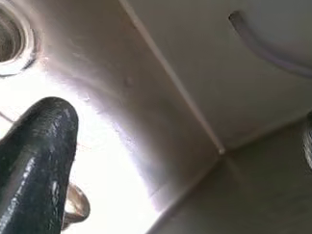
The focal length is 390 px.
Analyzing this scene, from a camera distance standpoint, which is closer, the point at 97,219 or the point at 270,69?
the point at 97,219

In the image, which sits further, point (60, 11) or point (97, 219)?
point (60, 11)

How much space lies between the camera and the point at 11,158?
6.8 centimetres

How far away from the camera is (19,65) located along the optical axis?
1.298ft

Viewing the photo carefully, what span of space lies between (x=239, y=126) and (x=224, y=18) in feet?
0.457

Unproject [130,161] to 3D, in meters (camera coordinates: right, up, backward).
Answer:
(-0.029, -0.048, -0.429)

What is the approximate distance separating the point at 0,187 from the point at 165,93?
45.0cm

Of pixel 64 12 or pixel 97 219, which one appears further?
pixel 64 12

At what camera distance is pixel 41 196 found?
70mm

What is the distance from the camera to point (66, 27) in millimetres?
452

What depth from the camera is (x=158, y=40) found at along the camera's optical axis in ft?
1.706

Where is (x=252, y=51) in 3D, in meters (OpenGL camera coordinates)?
(0.112, 0.077, -0.452)

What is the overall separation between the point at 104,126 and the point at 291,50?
222 mm

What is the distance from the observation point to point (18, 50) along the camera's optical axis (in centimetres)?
40.2

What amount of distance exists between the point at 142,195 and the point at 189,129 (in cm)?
12.3

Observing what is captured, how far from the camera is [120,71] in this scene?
0.476m

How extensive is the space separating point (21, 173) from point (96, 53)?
41.1cm

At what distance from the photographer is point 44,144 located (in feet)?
0.247

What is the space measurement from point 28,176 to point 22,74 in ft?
1.156

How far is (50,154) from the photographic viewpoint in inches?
2.99

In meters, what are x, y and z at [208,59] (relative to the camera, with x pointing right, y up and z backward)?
(0.066, 0.074, -0.490)
